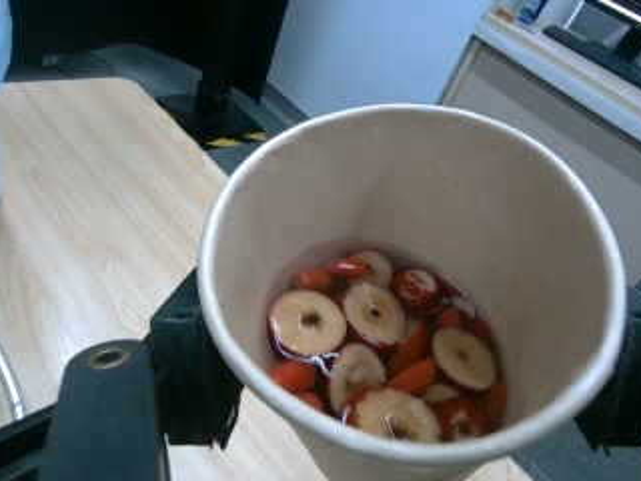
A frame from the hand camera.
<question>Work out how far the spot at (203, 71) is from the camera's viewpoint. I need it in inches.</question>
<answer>63.6 in</answer>
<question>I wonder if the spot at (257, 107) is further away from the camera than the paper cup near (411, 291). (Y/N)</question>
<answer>Y</answer>
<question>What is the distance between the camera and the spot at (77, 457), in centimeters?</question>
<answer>5.0 cm</answer>
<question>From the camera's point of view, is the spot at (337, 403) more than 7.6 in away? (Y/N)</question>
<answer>N</answer>
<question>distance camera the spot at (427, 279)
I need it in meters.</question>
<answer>0.122 m</answer>
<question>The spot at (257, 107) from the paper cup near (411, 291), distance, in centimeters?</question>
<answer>189.1 cm</answer>
